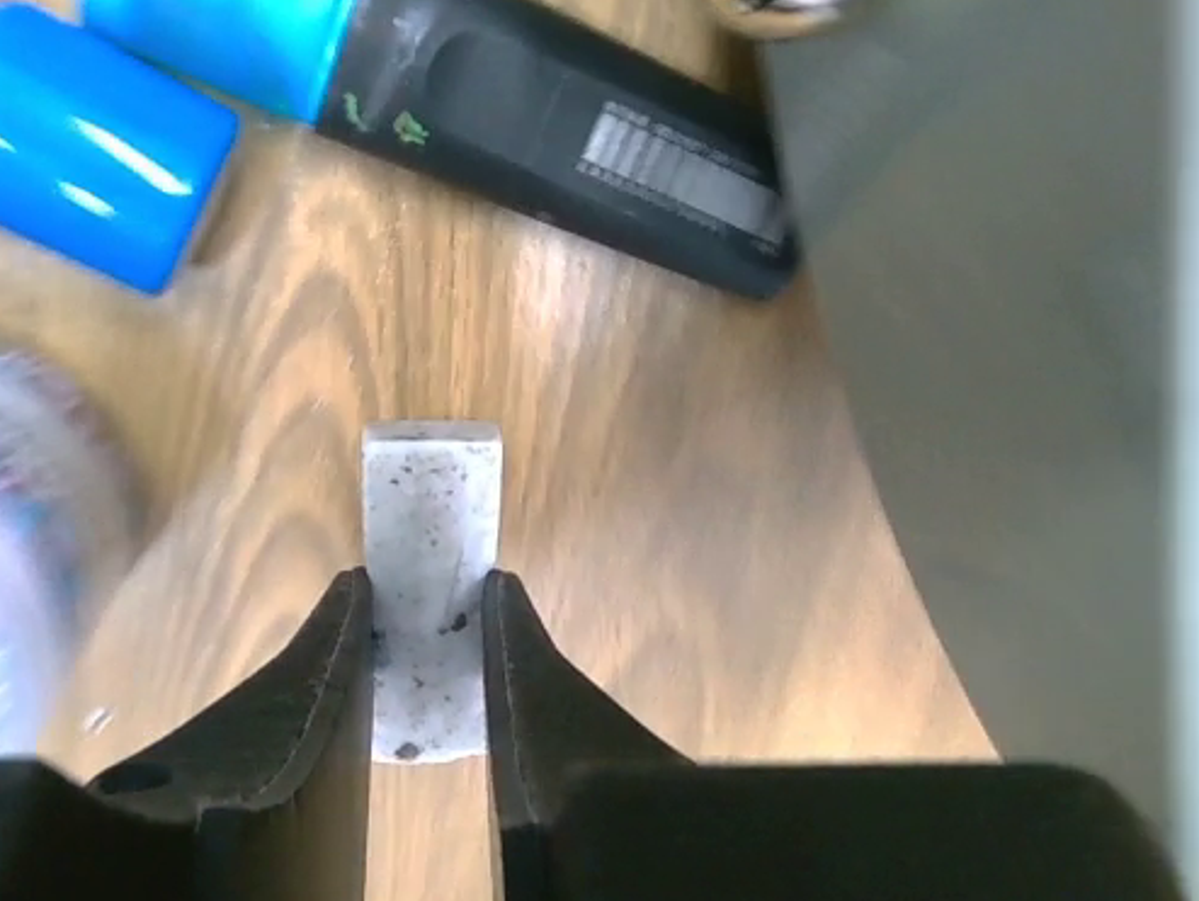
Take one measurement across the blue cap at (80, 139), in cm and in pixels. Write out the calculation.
Physical span ≈ 2.5 cm
Edge pixels: (34, 239), (121, 54)
Span in pixels = sqrt((121 - 34)^2 + (239 - 54)^2) = 204 px
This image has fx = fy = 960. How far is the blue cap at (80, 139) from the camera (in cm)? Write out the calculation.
Distance = focal length * physical span / span in pixels = 960 * 2.5 / 204 = 11.8 cm
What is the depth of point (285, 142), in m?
0.140
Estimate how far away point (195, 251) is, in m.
0.144
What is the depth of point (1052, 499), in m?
0.077
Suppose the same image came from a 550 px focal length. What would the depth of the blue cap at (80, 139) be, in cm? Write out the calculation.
Distance = focal length * physical span / span in pixels = 550 * 2.5 / 204 = 6.7 cm
